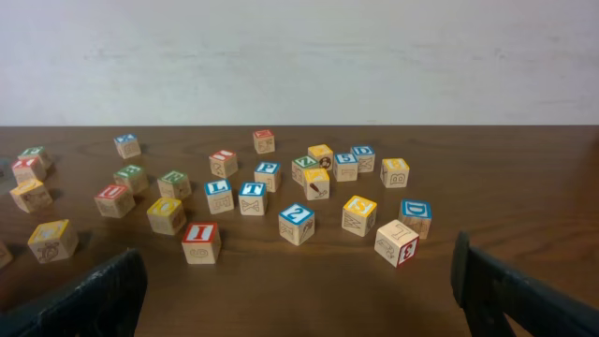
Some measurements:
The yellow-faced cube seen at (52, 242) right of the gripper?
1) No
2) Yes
1
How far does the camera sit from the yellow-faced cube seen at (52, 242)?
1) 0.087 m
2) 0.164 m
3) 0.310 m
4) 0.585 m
3
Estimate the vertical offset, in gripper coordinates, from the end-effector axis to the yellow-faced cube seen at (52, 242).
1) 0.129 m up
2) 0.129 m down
2
